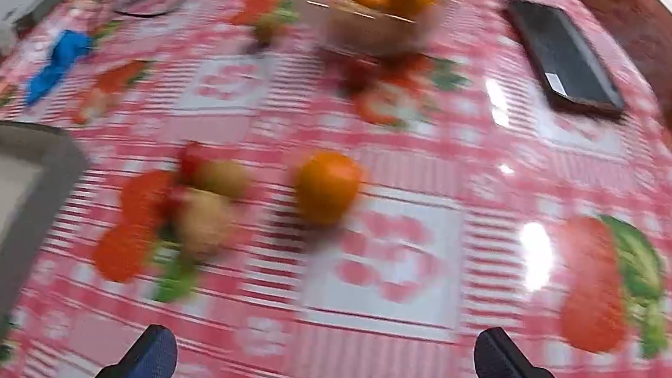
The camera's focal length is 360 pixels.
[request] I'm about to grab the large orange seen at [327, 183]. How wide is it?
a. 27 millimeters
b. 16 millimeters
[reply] a
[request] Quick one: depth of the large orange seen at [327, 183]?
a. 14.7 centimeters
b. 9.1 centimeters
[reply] a
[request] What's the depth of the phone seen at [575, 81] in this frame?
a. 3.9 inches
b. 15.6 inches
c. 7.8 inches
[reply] c
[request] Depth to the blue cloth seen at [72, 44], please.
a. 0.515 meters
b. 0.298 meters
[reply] b
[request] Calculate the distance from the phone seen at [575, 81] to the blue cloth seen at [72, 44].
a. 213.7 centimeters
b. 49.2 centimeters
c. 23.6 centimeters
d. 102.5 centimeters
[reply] b
